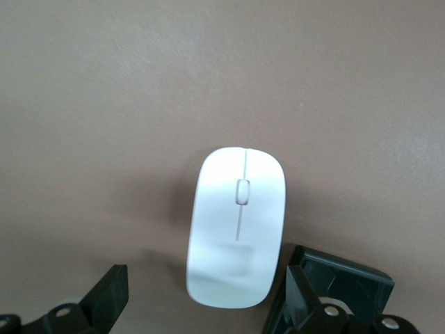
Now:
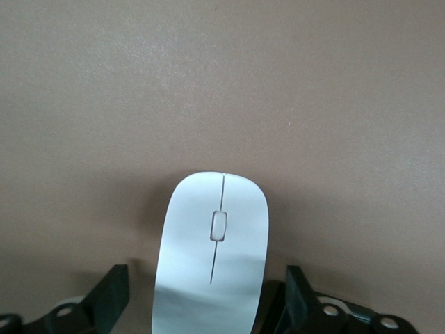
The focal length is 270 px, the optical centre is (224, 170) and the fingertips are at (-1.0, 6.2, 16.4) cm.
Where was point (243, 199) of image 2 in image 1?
[264, 170]
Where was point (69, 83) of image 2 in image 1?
[113, 74]
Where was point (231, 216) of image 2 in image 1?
[254, 184]
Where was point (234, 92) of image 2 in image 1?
[253, 79]
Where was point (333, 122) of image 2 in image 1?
[340, 102]
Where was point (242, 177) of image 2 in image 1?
[261, 151]
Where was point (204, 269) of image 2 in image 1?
[230, 230]
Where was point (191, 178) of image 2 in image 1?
[218, 152]
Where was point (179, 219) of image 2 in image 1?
[209, 188]
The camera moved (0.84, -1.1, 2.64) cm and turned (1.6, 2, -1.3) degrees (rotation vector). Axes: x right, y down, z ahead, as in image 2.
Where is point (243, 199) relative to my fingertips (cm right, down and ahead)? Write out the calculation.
In image 1: (264, 170)
Lens distortion: small
With the camera's turn undone = (264, 170) rotated by (-1.6, -2, 1.3) degrees = (254, 178)
Disparity in y = 178 - 199 = -21 px
Pixels from centre = 178 - 170 = 8 px
Depth = (focal length * move down - pixels from centre * move ahead) / disparity = (270 * (-1.1) - 8 * 2.64) / (-21) = (-297 - 21.12) / (-21) = -318.12 / (-21) = 15.1 cm
Right of the camera = (x - centre x) * depth / focal length = (243 - 224) * 15.1 / 270 = 1.1 cm
Down from the camera = (y - centre y) * depth / focal length = (199 - 170) * 15.1 / 270 = 1.6 cm
Offset = (right, down, depth) - fingertips = (1.1, 1.6, 15.1) - (-1.0, 6.2, 16.4) = (2.1, -4.6, -1.3) cm
Between the fingers? no
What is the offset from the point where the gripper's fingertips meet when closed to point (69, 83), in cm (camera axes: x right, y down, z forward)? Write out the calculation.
In image 1: (113, 74)
Lens distortion: small
With the camera's turn undone = (113, 74) rotated by (-1.6, -2, 1.3) degrees = (105, 78)
Disparity in x = 105 - 69 = 36 px
Pixels from centre = 105 - 224 = -119 px
Depth = (focal length * move right - pixels from centre * move ahead) / disparity = (270 * 0.84 - (-119) * 2.64) / 36 = (226.8 - (-314.16)) / 36 = 540.96 / 36 = 15.0 cm
Right of the camera = (x - centre x) * depth / focal length = (69 - 224) * 15.0 / 270 = -8.6 cm
Down from the camera = (y - centre y) * depth / focal length = (83 - 170) * 15.0 / 270 = -4.8 cm
Offset = (right, down, depth) - fingertips = (-8.6, -4.8, 15.0) - (-1.0, 6.2, 16.4) = (-7.6, -11.0, -1.4) cm
Between the fingers? no
